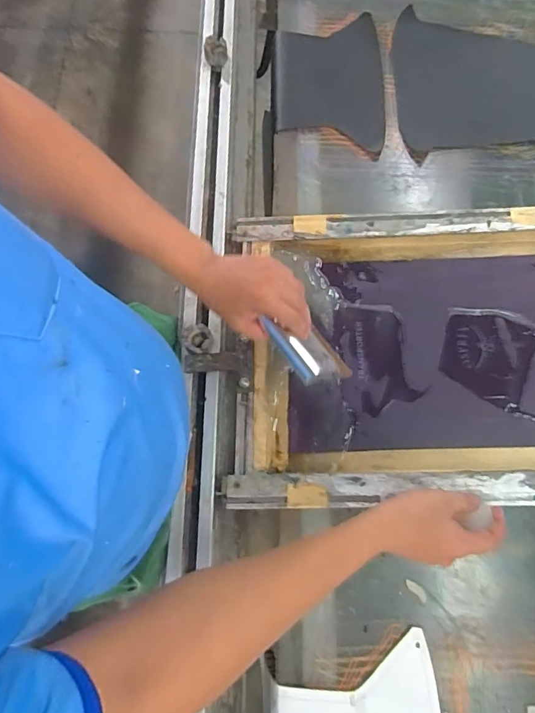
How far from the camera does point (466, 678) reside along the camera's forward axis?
1.687ft

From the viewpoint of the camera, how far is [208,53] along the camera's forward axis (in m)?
0.72

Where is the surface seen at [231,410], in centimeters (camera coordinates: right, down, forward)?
(-4.1, 6.7, 60.5)

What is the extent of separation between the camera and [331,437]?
1.909 feet

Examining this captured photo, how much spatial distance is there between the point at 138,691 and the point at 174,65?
1.88m

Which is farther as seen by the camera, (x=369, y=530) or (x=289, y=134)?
(x=289, y=134)

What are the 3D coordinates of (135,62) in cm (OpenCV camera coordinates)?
(-47.2, -109.4, 168.7)

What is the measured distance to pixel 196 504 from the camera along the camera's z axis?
1.914 feet

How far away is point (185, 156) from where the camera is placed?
1588 millimetres

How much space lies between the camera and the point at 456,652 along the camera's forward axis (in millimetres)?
523

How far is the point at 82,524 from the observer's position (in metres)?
0.31

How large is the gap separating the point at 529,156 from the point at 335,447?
577mm

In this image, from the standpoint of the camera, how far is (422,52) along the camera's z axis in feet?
2.52

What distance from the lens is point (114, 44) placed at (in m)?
1.71

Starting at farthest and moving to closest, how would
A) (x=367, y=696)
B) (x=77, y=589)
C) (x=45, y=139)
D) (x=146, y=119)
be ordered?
(x=146, y=119) > (x=367, y=696) > (x=45, y=139) > (x=77, y=589)

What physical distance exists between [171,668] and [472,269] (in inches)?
22.00

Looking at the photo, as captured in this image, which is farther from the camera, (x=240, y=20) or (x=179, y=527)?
(x=240, y=20)

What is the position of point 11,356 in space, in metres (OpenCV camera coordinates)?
(-0.134, -0.002, 0.261)

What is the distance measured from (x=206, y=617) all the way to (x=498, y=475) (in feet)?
1.18

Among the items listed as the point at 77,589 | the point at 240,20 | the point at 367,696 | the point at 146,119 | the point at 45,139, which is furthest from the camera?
the point at 146,119

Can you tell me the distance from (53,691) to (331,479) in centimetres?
34.0

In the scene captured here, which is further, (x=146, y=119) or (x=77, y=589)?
(x=146, y=119)

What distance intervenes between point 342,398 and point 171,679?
358 mm
